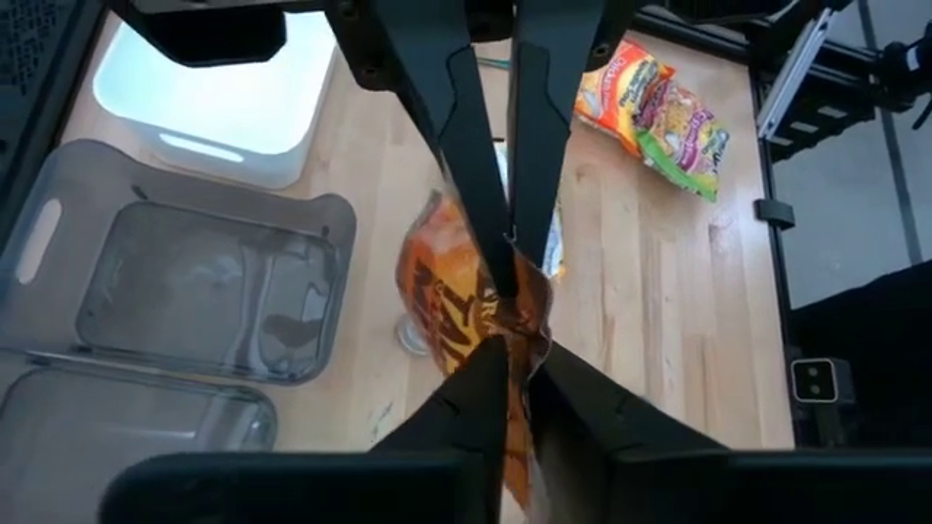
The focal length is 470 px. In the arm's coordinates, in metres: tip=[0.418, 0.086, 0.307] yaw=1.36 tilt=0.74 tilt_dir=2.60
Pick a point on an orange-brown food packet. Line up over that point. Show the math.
Orange-brown food packet: pixel (459, 299)
Spot straight below the gripper: (513, 349)
Offset right in the picture ≈ -0.009 m
Offset up in the picture ≈ 0.015 m
Picture right, in the arm's axes = (cos(yaw), sin(yaw)) = (cos(1.36), sin(1.36)) = (0.209, 0.978)
Picture up, in the arm's axes = (-sin(yaw), cos(yaw)) = (-0.978, 0.209)
Move = offset right * picture right + offset up * picture up = -0.009 * (0.209, 0.978) + 0.015 * (-0.978, 0.209) = (-0.017, -0.006) m
New position = tip + move = (0.418, 0.086) + (-0.017, -0.006) = (0.401, 0.080) m
Distance to move = sqrt((-0.017)^2 + (-0.006)^2) = 0.018 m
Already lined up (within 0.02 m)? 0.018 < 0.02, so yes
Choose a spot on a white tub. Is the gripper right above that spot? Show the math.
White tub: pixel (219, 88)
Spot straight below the gripper: (513, 349)
Offset right in the picture ≈ -0.150 m
Offset up in the picture ≈ 0.247 m
Picture right, in the arm's axes = (cos(yaw), sin(yaw)) = (cos(1.36), sin(1.36)) = (0.209, 0.978)
Picture up, in the arm's axes = (-sin(yaw), cos(yaw)) = (-0.978, 0.209)
Move = offset right * picture right + offset up * picture up = -0.150 * (0.209, 0.978) + 0.247 * (-0.978, 0.209) = (-0.273, -0.095) m
New position = tip + move = (0.418, 0.086) + (-0.273, -0.095) = (0.145, -0.009) m
Distance to move = sqrt((-0.273)^2 + (-0.095)^2) = 0.289 m
Lined up (within 0.02 m)? 0.289 >= 0.02, so no
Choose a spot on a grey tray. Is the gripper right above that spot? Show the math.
Grey tray: pixel (204, 291)
Spot straight below the gripper: (513, 349)
Offset right in the picture ≈ -0.144 m
Offset up in the picture ≈ 0.089 m
Picture right, in the arm's axes = (cos(yaw), sin(yaw)) = (cos(1.36), sin(1.36)) = (0.209, 0.978)
Picture up, in the arm's axes = (-sin(yaw), cos(yaw)) = (-0.978, 0.209)
Move = offset right * picture right + offset up * picture up = -0.144 * (0.209, 0.978) + 0.089 * (-0.978, 0.209) = (-0.117, -0.122) m
New position = tip + move = (0.418, 0.086) + (-0.117, -0.122) = (0.301, -0.036) m
Distance to move = sqrt((-0.117)^2 + (-0.122)^2) = 0.169 m
Lined up (within 0.02 m)? 0.169 >= 0.02, so no
